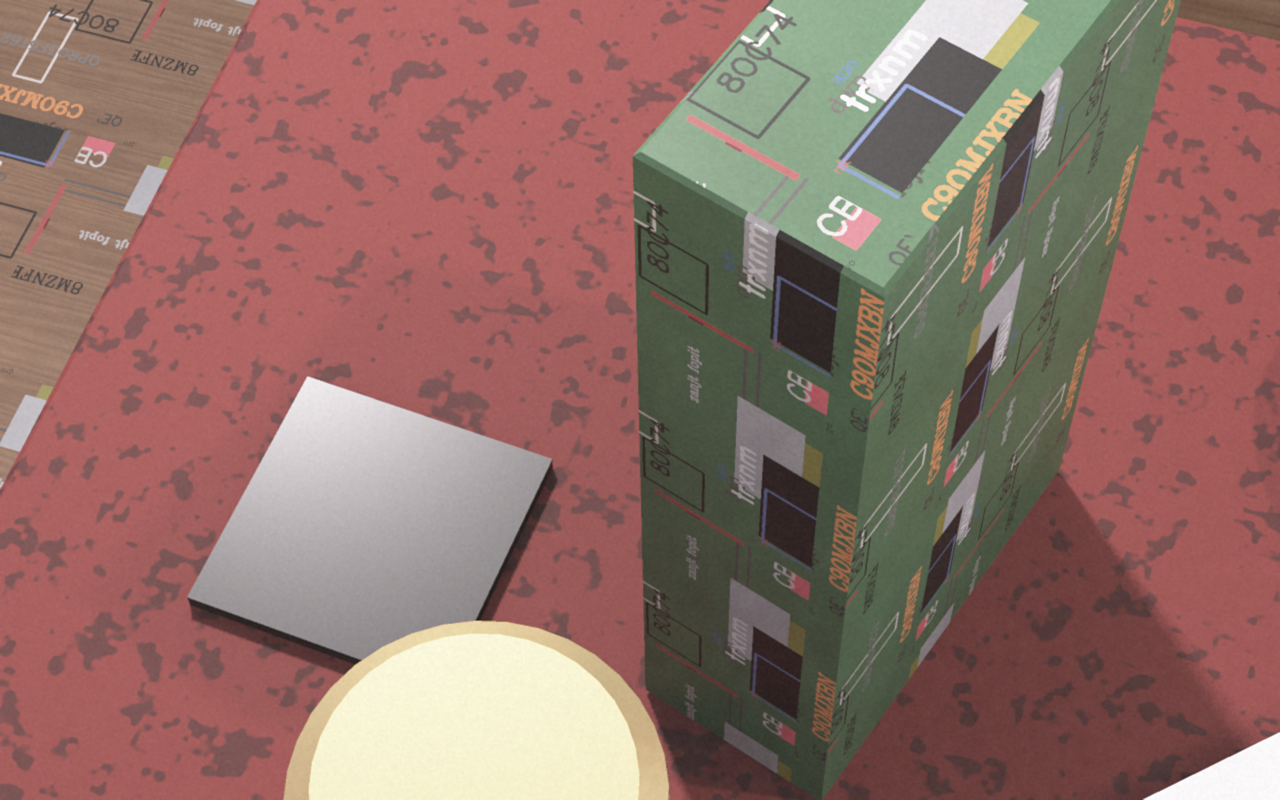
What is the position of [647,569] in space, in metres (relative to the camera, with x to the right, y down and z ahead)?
(0.001, 0.030, 0.450)

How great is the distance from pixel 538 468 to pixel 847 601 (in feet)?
0.401

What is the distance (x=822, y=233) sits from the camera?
1.114 ft

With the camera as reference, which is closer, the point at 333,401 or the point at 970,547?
the point at 970,547

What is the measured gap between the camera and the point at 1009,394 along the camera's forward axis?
43.7 centimetres

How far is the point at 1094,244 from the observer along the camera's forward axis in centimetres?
43.4

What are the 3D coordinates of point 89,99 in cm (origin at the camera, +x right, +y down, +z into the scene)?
(-36.0, -19.6, 164.0)

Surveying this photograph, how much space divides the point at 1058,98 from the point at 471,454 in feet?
0.637

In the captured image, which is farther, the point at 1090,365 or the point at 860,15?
the point at 1090,365

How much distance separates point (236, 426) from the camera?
1.735 ft

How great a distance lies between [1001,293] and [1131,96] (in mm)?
39

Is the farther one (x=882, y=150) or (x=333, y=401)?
(x=333, y=401)

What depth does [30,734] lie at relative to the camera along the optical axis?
0.492 m

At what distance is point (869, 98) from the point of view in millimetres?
352

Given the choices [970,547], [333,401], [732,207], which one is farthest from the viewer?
[333,401]

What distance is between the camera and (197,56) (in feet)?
5.438

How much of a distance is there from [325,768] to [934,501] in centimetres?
13.1

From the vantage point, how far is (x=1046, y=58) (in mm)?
355

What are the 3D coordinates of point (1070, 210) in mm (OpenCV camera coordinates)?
(69, -31, 404)

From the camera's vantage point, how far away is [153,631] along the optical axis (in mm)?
504

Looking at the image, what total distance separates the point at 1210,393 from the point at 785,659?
137 millimetres

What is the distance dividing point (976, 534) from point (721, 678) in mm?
57

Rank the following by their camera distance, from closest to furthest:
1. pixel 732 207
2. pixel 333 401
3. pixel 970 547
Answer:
pixel 732 207 < pixel 970 547 < pixel 333 401
